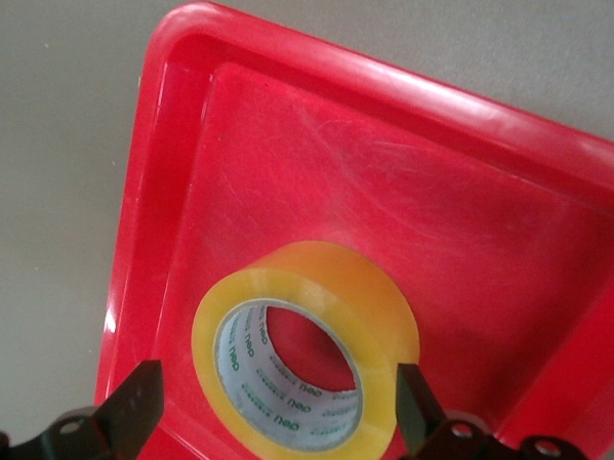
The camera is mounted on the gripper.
Q1. Can you tell how far the tray floor at (389, 176) is from the camera in cm?
A1. 19.4 centimetres

Q2. How much distance separates the camera from pixel (521, 2) in cm?
A2. 15.5 centimetres

Q3. How far away does the tape at (317, 288) sit from the point where this was shot in cm?
A3. 17.1 centimetres

Q4. Quick check: how far is the tray floor at (389, 176) from the tape at (317, 288) in cm?
A4. 6.6 centimetres

